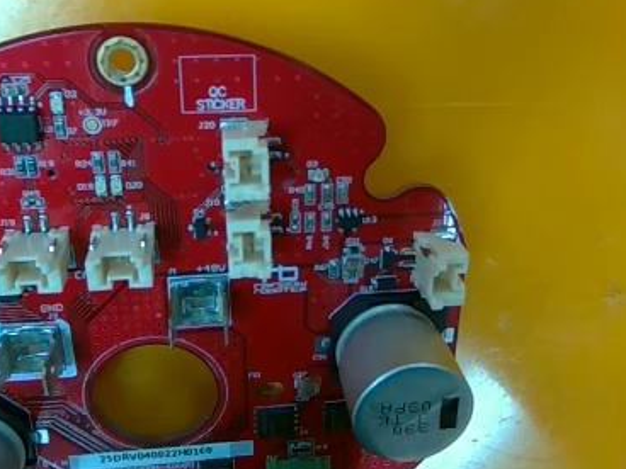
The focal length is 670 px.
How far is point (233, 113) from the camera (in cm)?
8.5
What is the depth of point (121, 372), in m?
0.100
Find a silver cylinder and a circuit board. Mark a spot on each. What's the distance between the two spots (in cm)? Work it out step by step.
Silver cylinder: pixel (398, 384), depth ≈ 8.7 cm
Circuit board: pixel (87, 199), depth ≈ 8.6 cm
Difference in the image plane ≈ 4.7 cm
Depth difference = 8.7 - 8.6 = 0.1 cm
Total distance = sqrt(difference in the image plane^2 + depth difference^2) = sqrt(4.7^2 + 0.1^2) = 4.7 cm
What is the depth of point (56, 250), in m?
0.085
